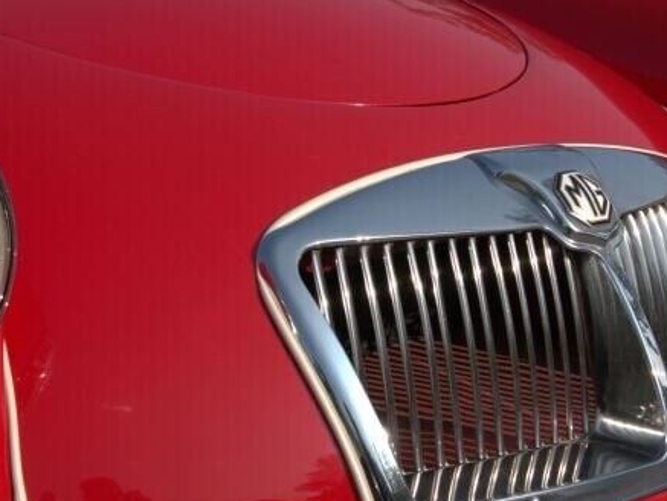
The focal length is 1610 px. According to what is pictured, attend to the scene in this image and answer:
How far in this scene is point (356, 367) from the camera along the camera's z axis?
1915 millimetres

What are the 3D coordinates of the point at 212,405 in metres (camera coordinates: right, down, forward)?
(-0.14, 0.18, 1.82)

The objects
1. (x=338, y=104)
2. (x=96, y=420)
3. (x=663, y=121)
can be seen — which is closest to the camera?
(x=96, y=420)

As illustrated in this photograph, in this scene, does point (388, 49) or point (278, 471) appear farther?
point (388, 49)

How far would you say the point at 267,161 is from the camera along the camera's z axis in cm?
202

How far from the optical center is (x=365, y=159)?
2050mm

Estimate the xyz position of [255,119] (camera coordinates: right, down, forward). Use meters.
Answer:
(-0.10, -0.17, 2.09)

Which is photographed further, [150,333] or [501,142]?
[501,142]

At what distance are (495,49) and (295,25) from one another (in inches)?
13.5

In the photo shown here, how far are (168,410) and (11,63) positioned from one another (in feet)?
1.79

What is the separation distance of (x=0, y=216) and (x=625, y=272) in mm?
858

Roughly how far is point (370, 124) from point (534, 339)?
14.0 inches

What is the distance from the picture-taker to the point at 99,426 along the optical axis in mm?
1764

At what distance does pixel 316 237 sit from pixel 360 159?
160 millimetres

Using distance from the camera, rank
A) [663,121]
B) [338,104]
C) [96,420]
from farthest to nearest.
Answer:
[663,121] → [338,104] → [96,420]

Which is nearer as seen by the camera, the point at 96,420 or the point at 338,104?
the point at 96,420

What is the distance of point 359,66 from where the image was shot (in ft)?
7.51

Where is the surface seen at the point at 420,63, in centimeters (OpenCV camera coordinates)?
(13, -27, 236)

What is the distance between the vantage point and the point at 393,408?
1966mm

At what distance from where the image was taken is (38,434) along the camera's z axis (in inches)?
68.4

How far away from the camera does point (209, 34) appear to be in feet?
7.44

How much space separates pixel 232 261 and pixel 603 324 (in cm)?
52

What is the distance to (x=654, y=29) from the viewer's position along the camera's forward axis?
2896mm
